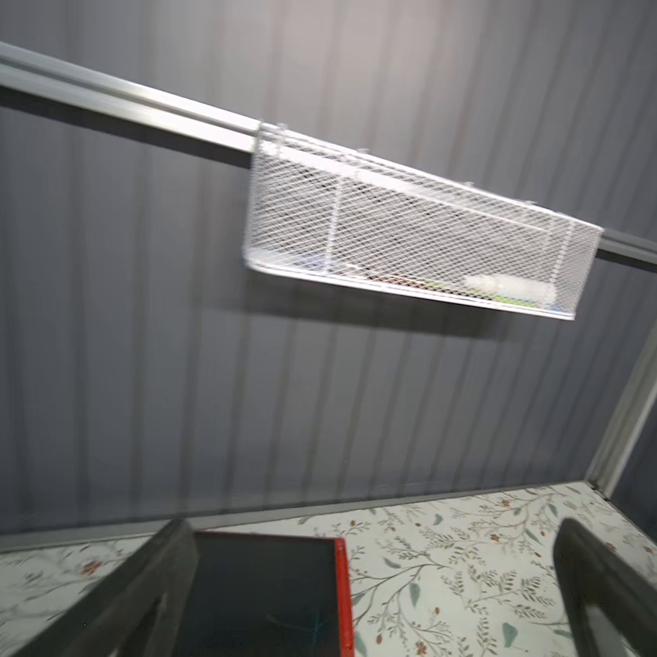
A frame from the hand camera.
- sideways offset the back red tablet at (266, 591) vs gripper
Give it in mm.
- left by 120 mm
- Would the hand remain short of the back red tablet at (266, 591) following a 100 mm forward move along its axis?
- yep
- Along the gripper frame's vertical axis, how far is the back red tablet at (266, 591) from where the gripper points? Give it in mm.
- down by 355 mm
